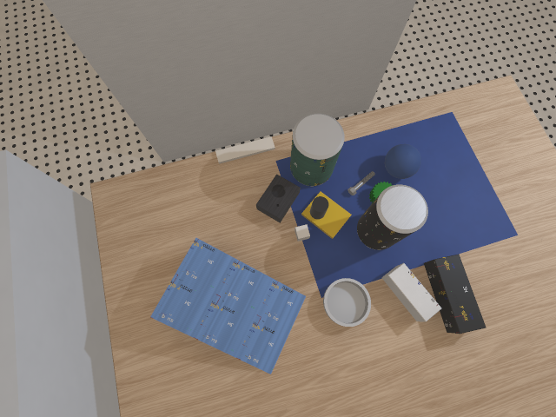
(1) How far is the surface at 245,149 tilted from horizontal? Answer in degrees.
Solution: 1
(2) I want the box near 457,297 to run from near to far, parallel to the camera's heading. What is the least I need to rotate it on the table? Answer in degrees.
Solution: 11
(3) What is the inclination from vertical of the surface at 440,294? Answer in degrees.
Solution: 0
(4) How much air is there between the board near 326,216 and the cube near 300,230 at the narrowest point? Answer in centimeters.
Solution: 1
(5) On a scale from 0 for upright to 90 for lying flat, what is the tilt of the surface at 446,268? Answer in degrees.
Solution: 90
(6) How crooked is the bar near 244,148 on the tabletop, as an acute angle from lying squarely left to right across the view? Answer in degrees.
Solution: 16
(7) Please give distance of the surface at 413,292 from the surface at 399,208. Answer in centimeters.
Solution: 14
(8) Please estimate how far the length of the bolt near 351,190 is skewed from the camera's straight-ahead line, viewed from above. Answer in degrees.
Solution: 49
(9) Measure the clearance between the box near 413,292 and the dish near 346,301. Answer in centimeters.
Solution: 4
